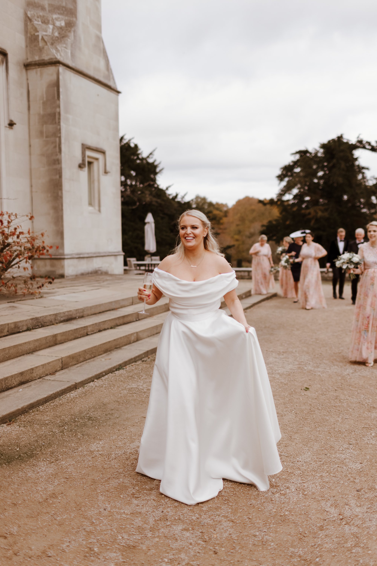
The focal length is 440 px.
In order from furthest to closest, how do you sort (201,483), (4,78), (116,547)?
(4,78)
(201,483)
(116,547)

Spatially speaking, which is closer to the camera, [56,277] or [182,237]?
[182,237]

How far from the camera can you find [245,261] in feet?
168

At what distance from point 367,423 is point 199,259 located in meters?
2.44

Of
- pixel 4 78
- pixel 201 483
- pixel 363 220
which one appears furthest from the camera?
pixel 363 220

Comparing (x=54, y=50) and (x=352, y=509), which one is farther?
(x=54, y=50)

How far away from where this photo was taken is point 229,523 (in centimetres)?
269

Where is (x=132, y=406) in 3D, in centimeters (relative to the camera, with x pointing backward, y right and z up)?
(-473, -59, -132)

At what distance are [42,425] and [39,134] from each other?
1016 cm

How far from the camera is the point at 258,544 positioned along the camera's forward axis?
2.50 meters

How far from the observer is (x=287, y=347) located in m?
7.63

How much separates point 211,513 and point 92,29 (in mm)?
14301

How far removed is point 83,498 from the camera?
2969mm

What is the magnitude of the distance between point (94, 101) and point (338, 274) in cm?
929

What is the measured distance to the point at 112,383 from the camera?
18.0ft

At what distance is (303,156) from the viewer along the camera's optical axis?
2902cm

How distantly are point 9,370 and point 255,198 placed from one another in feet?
237

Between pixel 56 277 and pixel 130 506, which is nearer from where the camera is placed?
pixel 130 506

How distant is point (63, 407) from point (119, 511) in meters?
2.05

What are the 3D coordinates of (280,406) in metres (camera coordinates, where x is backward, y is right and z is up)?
(-4.75, 0.98, -1.33)

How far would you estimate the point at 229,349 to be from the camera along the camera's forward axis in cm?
317

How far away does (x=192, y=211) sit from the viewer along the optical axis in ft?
10.6

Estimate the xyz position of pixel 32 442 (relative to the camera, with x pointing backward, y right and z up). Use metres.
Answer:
(-3.83, -1.35, -1.38)
